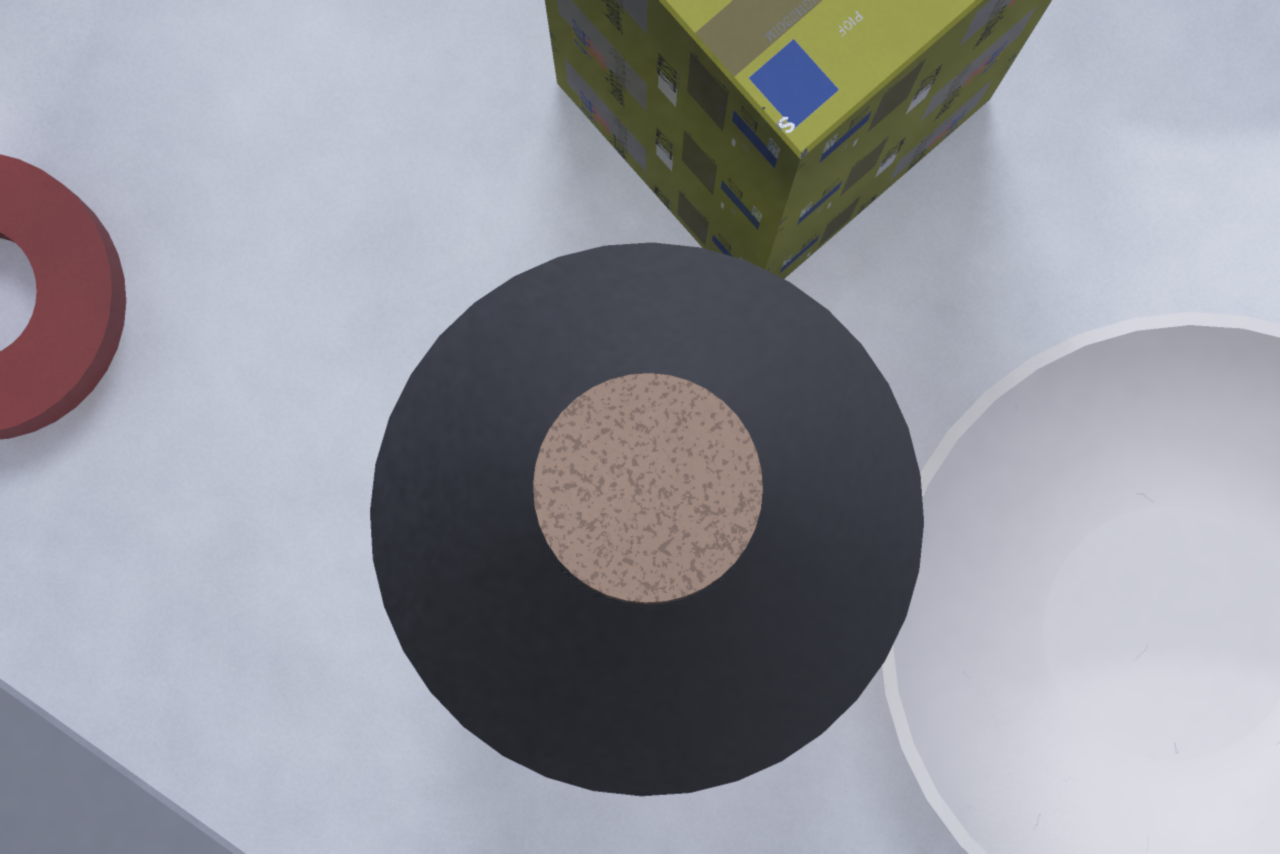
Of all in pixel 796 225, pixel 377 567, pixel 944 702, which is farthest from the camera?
pixel 944 702

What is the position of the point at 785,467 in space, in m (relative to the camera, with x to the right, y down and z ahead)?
(0.021, 0.006, 0.400)

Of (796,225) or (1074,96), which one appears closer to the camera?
(796,225)

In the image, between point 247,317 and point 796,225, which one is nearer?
point 796,225

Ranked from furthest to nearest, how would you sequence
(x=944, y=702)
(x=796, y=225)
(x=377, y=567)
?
(x=944, y=702)
(x=796, y=225)
(x=377, y=567)

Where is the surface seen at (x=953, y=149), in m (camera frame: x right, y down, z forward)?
(0.077, -0.068, 0.684)

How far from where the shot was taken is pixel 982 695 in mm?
662

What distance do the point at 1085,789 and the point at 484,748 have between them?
0.144 metres

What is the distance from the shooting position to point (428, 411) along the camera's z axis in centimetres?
43.3

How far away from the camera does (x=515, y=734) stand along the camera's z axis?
43.3 centimetres

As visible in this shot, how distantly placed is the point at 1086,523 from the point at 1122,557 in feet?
0.039

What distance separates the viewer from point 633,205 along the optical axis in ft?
2.240

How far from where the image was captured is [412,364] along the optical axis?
680mm

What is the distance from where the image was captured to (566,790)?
2.202 ft

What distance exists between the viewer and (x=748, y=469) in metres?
0.366

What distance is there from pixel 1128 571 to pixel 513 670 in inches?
11.32

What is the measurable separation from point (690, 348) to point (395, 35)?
0.981 ft

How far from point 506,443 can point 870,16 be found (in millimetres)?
121

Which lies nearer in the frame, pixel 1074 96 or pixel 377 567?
pixel 377 567

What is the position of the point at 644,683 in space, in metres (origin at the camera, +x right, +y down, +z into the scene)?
(0.001, 0.037, 0.408)

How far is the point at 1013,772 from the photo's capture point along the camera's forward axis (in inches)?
25.90

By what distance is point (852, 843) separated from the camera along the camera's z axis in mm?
670

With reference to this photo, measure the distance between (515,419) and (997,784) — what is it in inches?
11.05
